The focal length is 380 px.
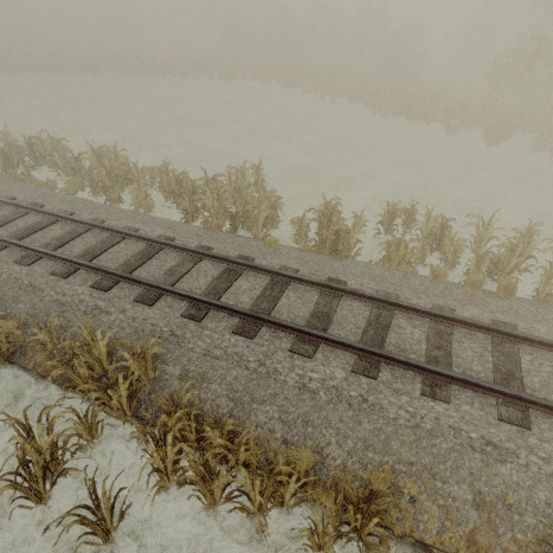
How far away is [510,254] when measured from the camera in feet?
31.6

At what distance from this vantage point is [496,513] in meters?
5.34

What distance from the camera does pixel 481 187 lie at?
1597cm

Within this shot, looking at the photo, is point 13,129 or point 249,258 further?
point 13,129

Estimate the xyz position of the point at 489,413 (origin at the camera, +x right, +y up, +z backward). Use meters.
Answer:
(3.52, -2.23, -6.29)

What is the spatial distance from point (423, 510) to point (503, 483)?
1.24 metres

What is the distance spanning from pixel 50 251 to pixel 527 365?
10895 millimetres

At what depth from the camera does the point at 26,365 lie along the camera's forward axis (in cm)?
806

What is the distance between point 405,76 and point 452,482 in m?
33.5

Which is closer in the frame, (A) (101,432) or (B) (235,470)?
(B) (235,470)

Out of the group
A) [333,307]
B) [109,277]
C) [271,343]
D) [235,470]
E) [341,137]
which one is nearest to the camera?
[235,470]

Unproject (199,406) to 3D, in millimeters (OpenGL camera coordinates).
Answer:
(-1294, -2186, -6860)

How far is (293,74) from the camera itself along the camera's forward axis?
32.1 metres

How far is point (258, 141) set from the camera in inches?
852

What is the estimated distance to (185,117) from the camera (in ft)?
84.5

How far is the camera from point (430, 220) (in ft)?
36.7

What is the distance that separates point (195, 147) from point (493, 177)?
15.4 m

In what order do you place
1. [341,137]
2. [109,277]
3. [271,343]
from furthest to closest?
[341,137], [109,277], [271,343]

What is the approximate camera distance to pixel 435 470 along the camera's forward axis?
5772mm

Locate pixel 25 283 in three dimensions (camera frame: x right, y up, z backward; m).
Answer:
(-5.79, -0.10, -9.24)

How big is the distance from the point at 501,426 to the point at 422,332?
2.15m

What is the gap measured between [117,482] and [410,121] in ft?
81.6
